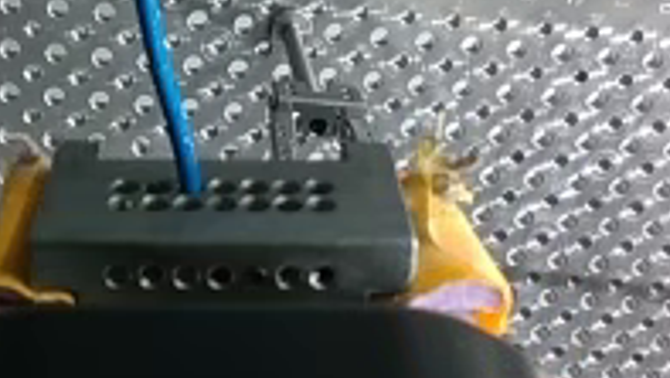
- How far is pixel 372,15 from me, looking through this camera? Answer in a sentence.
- Along the camera's viewing axis, pixel 372,15 is 44.1 cm out.
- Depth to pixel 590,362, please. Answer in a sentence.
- The distance between the lens and pixel 590,362 is 52.9 cm.
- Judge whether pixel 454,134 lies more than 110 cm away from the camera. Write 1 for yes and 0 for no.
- 0
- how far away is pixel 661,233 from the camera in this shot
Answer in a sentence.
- Judging by eye, pixel 661,233 is 50.3 cm from the camera.
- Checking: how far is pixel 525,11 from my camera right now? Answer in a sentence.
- The camera sees pixel 525,11 at a depth of 44.9 cm.
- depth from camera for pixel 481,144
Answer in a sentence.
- Pixel 481,144 lies at roughly 47.3 cm from the camera.
